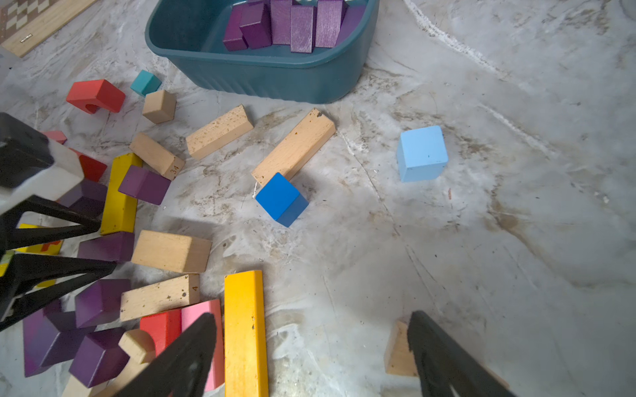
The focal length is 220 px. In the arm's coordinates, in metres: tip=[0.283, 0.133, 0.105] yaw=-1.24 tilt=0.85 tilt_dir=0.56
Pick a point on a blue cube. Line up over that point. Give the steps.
Blue cube: pixel (279, 197)
Where the gripper would land: (343, 307)
Gap right in the image ≈ -0.045 m
Gap up in the image ≈ 0.078 m
Image right, in the arm's axes = (cos(yaw), sin(yaw)) = (cos(-1.24), sin(-1.24)) = (0.325, -0.946)
Image up, in the arm's axes = (-sin(yaw), cos(yaw)) = (0.946, 0.325)
Move = gap right · image right + gap up · image up = -0.045 · (0.325, -0.946) + 0.078 · (0.946, 0.325) = (0.059, 0.068) m
Target = tip + move = (0.283, 0.133) + (0.059, 0.068) = (0.342, 0.201) m
Distance to move = √(0.059² + 0.068²) = 0.090 m
Lined up to begin with (within 0.02 m)? 0.090 ≥ 0.02, so no
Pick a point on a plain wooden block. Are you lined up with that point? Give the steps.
Plain wooden block: pixel (233, 124)
Where the gripper would land: (343, 307)
Gap right in the image ≈ -0.109 m
Gap up in the image ≈ 0.166 m
Image right, in the arm's axes = (cos(yaw), sin(yaw)) = (cos(-1.24), sin(-1.24)) = (0.325, -0.946)
Image up, in the arm's axes = (-sin(yaw), cos(yaw)) = (0.946, 0.325)
Move = gap right · image right + gap up · image up = -0.109 · (0.325, -0.946) + 0.166 · (0.946, 0.325) = (0.122, 0.157) m
Target = tip + move = (0.283, 0.133) + (0.122, 0.157) = (0.405, 0.290) m
Distance to move = √(0.122² + 0.157²) = 0.199 m
Lined up (within 0.02 m)? 0.199 ≥ 0.02, so no
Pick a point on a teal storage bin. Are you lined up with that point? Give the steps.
Teal storage bin: pixel (270, 72)
Where the gripper would land: (343, 307)
Gap right in the image ≈ -0.051 m
Gap up in the image ≈ 0.184 m
Image right, in the arm's axes = (cos(yaw), sin(yaw)) = (cos(-1.24), sin(-1.24)) = (0.325, -0.946)
Image up, in the arm's axes = (-sin(yaw), cos(yaw)) = (0.946, 0.325)
Move = gap right · image right + gap up · image up = -0.051 · (0.325, -0.946) + 0.184 · (0.946, 0.325) = (0.157, 0.108) m
Target = tip + move = (0.283, 0.133) + (0.157, 0.108) = (0.440, 0.241) m
Distance to move = √(0.157² + 0.108²) = 0.191 m
Lined up (within 0.02 m)? 0.191 ≥ 0.02, so no
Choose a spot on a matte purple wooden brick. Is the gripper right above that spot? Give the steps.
Matte purple wooden brick: pixel (98, 301)
Where the gripper would land: (343, 307)
Gap right in the image ≈ -0.216 m
Gap up in the image ≈ 0.001 m
Image right, in the arm's axes = (cos(yaw), sin(yaw)) = (cos(-1.24), sin(-1.24)) = (0.325, -0.946)
Image up, in the arm's axes = (-sin(yaw), cos(yaw)) = (0.946, 0.325)
Move = gap right · image right + gap up · image up = -0.216 · (0.325, -0.946) + 0.001 · (0.946, 0.325) = (-0.069, 0.205) m
Target = tip + move = (0.283, 0.133) + (-0.069, 0.205) = (0.214, 0.338) m
Distance to move = √((-0.069)² + 0.205²) = 0.216 m
Lined up (within 0.02 m)? 0.216 ≥ 0.02, so no
